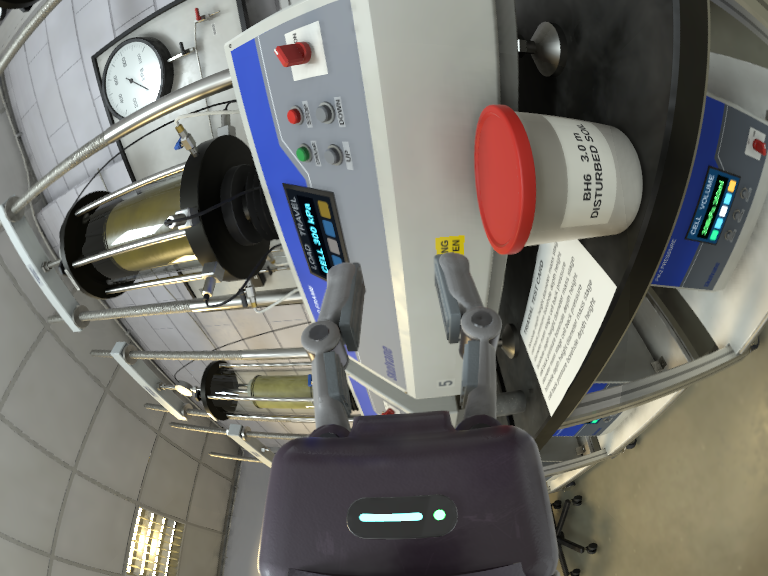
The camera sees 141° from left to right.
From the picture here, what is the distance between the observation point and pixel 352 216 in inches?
12.41

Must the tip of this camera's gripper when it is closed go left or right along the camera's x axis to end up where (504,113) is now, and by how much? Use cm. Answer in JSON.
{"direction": "right", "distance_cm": 6.4}

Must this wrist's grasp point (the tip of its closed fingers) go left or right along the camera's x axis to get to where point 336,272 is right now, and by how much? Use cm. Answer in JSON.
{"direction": "left", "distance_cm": 2.4}

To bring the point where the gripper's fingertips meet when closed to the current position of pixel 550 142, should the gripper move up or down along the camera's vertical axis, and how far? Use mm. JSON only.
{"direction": "up", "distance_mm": 84}

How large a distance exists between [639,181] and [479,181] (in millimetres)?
128

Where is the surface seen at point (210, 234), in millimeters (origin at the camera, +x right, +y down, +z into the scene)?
(-263, -81, 420)

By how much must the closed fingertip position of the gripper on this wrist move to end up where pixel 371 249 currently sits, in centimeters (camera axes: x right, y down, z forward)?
(-1.9, -4.1, 20.8)

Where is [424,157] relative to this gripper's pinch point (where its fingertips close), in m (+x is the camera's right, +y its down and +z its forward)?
(0.027, -0.107, 0.119)

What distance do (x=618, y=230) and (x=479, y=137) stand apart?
12.6cm

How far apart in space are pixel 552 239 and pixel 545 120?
0.255 feet

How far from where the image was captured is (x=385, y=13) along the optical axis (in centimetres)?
16.2

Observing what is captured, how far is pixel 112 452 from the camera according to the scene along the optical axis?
1.284 metres

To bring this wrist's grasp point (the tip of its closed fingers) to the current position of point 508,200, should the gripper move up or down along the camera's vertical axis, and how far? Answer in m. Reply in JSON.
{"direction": "up", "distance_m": 0.055}

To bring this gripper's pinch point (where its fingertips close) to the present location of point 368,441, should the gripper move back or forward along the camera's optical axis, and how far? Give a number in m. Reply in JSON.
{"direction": "back", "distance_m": 0.062}

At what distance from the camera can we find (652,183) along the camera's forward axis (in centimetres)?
14.0

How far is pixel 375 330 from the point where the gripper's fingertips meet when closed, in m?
0.317

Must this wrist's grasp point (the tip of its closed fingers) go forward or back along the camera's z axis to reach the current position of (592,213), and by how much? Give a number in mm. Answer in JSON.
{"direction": "forward", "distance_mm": 41}

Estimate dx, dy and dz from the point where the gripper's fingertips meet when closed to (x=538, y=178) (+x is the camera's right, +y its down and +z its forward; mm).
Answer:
(79, -61, 31)

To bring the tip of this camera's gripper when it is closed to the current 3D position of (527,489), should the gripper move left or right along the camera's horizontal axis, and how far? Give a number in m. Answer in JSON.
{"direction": "right", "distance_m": 0.020}

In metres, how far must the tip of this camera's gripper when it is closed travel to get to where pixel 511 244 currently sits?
0.097
